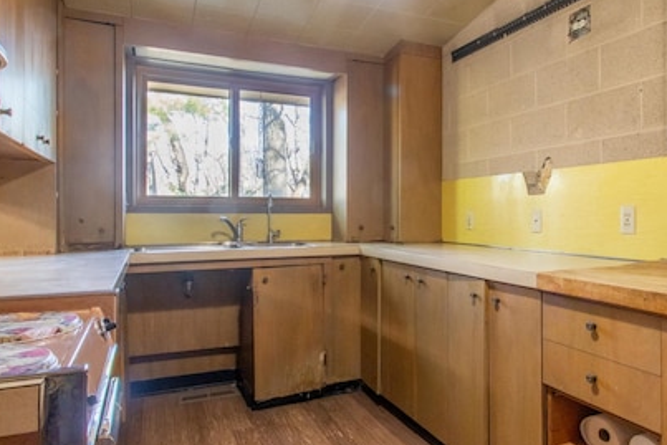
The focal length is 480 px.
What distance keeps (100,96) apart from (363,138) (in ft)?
5.14

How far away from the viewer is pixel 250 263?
281 cm

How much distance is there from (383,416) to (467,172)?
1.52m

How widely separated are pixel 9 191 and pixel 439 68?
252cm

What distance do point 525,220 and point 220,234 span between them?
6.57 feet

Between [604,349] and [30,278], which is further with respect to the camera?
[30,278]

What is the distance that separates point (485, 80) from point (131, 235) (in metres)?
2.38

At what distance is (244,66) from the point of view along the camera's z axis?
3376mm

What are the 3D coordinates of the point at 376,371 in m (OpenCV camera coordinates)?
(0.26, 0.86, 2.82)

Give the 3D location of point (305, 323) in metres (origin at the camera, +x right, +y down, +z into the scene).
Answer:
(-0.15, 0.59, 2.91)

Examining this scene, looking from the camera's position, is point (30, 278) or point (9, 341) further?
point (30, 278)

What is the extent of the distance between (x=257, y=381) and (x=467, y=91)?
6.97ft

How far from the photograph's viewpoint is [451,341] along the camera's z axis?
81.6 inches

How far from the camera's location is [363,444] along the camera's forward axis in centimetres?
235

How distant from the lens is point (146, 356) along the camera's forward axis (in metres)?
3.22

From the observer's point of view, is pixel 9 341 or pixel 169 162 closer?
pixel 9 341

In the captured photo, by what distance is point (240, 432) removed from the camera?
8.44ft

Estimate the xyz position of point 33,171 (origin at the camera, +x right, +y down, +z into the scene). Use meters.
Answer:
(-1.44, -0.26, 2.63)

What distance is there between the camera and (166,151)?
3400 mm

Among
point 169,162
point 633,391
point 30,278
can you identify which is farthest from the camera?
point 169,162

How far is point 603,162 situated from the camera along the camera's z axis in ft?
6.40

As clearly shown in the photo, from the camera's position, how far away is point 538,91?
7.63 ft

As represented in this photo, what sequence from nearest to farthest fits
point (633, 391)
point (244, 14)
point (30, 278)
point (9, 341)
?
point (9, 341), point (633, 391), point (30, 278), point (244, 14)
